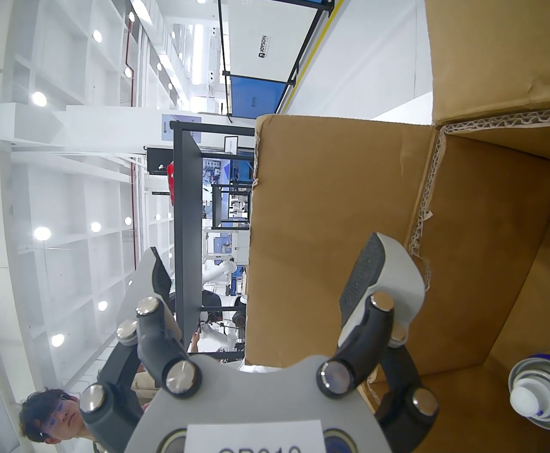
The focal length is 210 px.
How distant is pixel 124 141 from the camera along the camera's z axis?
11.629 ft

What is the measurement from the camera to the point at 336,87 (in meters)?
1.88

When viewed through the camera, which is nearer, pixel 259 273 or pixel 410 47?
pixel 259 273

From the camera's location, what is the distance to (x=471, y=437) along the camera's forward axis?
5.78 inches

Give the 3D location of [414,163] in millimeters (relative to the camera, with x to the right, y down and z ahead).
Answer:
(101, -44, 138)

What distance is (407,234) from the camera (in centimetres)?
15.2

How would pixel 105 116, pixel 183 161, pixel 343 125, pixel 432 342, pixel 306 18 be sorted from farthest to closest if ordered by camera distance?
1. pixel 105 116
2. pixel 306 18
3. pixel 183 161
4. pixel 432 342
5. pixel 343 125

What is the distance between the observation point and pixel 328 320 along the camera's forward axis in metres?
0.17

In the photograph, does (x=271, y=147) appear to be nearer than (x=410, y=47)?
Yes

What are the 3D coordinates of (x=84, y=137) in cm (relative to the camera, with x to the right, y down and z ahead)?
(-314.4, -157.8, 343.1)

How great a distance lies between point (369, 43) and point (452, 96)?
6.145 feet

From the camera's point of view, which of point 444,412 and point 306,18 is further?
point 306,18

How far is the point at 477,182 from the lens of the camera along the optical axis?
0.14 m

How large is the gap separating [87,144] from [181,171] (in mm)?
4217

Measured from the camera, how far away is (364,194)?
0.14 meters

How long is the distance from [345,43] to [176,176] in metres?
2.04

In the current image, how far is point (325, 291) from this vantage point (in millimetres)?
167

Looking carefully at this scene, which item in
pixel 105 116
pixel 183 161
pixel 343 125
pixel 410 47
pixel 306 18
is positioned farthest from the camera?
pixel 105 116

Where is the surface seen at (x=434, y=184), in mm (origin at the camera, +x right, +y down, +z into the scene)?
(115, -30, 137)

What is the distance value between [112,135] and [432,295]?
4.65m

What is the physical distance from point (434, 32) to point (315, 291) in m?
0.19

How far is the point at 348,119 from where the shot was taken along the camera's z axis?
0.426ft

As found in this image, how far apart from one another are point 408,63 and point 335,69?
105.0cm
